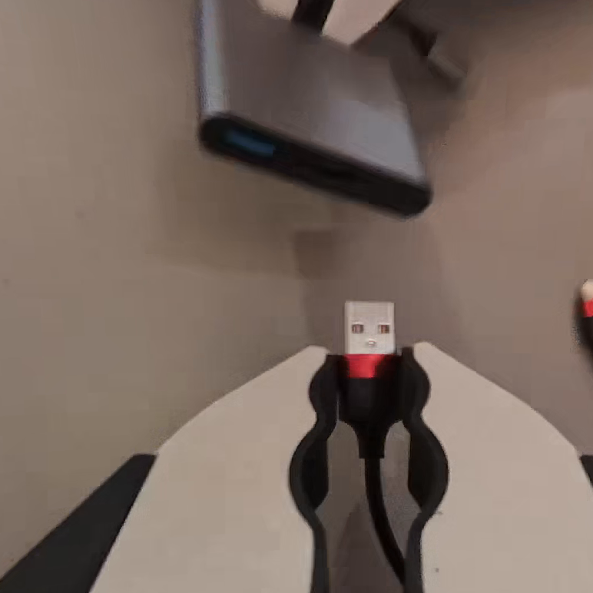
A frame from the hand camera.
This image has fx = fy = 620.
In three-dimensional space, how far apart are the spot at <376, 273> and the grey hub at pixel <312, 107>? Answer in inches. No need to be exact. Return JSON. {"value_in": 3}
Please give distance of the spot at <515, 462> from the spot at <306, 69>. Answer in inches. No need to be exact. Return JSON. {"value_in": 4}
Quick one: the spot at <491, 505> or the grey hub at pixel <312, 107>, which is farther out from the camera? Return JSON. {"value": "grey hub at pixel <312, 107>"}
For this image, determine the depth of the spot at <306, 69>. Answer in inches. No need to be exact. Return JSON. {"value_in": 6}
